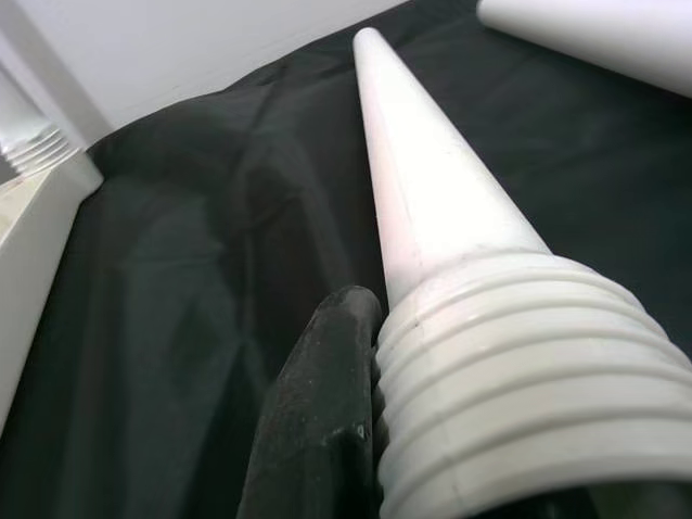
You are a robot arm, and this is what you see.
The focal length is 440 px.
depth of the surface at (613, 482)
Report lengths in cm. The depth of the surface at (613, 482) is 6.1cm.
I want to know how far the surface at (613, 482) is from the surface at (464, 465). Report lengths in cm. A string stretched from the surface at (613, 482) to the surface at (464, 465) would measure 2.1cm.
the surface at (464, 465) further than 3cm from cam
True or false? True
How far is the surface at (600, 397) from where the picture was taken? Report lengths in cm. In camera coordinates, the surface at (600, 397) has a depth of 6.4cm.
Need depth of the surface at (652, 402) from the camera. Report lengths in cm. The surface at (652, 402) is at a depth of 6.4cm.
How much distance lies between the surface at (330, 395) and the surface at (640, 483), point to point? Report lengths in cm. Between the surface at (330, 395) and the surface at (640, 483), the distance is 4.5cm.
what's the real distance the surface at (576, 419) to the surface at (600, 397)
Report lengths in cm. The estimated distance from the surface at (600, 397) to the surface at (576, 419) is 0.5cm.
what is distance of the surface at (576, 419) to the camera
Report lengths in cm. The camera is separated from the surface at (576, 419) by 6.2cm.
